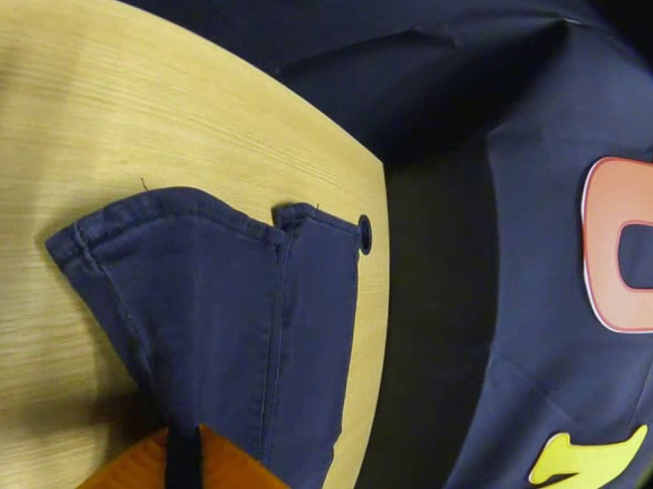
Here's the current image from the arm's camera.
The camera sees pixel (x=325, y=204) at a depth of 37.9 centimeters.
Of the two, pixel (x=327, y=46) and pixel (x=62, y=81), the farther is pixel (x=327, y=46).
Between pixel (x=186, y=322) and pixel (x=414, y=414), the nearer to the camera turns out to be pixel (x=186, y=322).
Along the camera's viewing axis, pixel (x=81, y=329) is 13.0 centimeters out.
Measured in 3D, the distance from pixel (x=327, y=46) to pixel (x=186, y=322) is 60.1 centimeters.
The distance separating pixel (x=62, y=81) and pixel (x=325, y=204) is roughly 28.4 centimeters.
